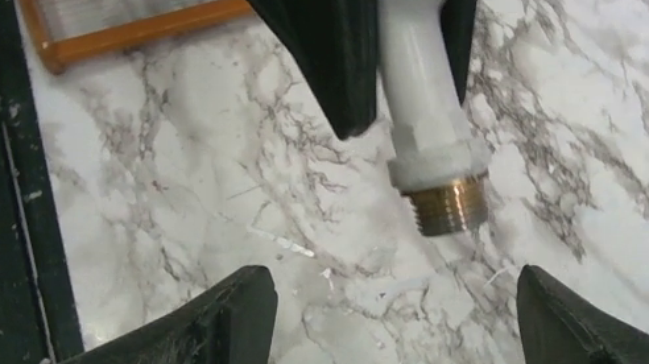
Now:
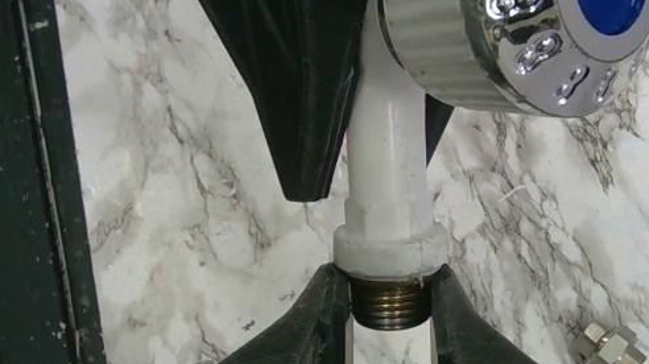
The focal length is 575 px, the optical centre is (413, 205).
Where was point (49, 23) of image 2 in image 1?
[43, 192]
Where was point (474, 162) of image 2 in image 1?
[455, 255]
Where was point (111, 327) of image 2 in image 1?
out of view
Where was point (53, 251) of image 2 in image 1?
out of view
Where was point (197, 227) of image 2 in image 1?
hidden
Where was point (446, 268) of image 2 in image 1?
moved
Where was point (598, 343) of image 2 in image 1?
out of view
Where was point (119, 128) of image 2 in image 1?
[116, 276]
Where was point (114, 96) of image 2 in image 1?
[109, 247]
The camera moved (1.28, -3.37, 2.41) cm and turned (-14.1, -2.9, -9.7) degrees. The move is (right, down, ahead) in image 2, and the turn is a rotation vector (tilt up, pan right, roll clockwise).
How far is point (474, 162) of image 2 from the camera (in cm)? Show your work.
Same point in image 1: (455, 255)
Lens distortion: small
With the camera's turn undone = (455, 255) rotated by (14.1, 2.9, 9.7) degrees = (488, 122)
Disparity in y = 122 - 162 = -40 px
Pixels from centre = 122 - 205 = -83 px
Depth = (focal length * move down - pixels from centre * move ahead) / disparity = (575 * (-3.37) - (-83) * 2.41) / (-40) = (-1937.75 - (-200.03)) / (-40) = -1737.72 / (-40) = 43.4 cm
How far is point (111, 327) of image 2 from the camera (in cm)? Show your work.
Same point in image 1: out of view, so can't triangulate
Depth by eye ≈ 37.6 cm
